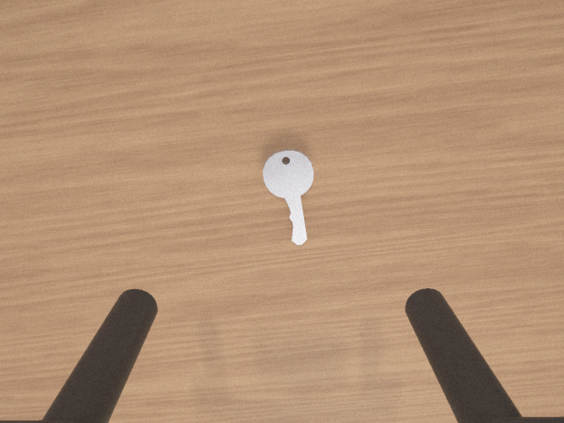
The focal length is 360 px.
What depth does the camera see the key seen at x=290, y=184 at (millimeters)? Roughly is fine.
183
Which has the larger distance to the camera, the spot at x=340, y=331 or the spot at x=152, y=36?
spot at x=340, y=331
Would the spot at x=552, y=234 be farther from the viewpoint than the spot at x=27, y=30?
Yep.
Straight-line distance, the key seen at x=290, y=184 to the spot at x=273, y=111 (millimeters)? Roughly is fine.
37
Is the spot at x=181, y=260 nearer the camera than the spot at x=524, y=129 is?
Nope.
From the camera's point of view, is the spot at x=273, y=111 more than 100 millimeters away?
Yep.
